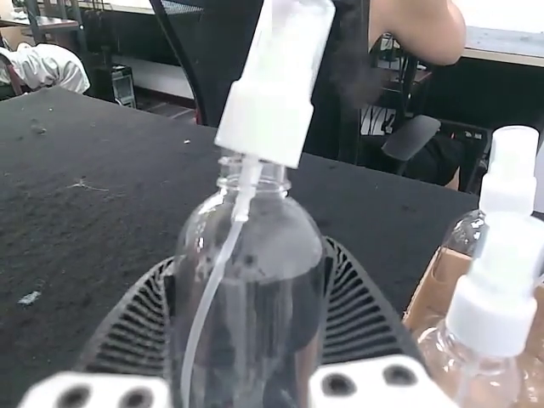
(1) how far apart pixel (52, 215) and pixel (302, 39)
Answer in centimeters.
Solution: 33.3
(2) Straight-line distance, pixel (87, 331) to pixel (138, 320)? Answer in centimeters.
Solution: 18.1
(3) closer to camera: pixel (138, 320) or pixel (87, 331)?
Solution: pixel (138, 320)
